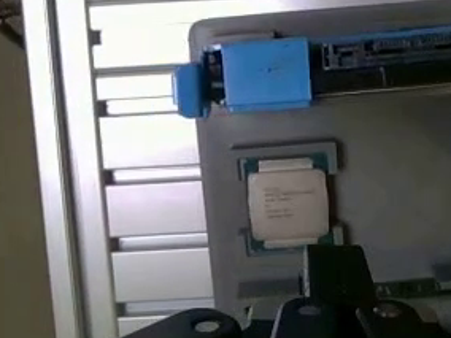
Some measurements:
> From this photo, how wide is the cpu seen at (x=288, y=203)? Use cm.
4.3 cm.
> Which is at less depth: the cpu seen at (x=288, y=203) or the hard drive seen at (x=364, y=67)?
The hard drive.
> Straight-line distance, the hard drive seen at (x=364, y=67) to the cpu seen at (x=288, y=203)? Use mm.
159 mm.
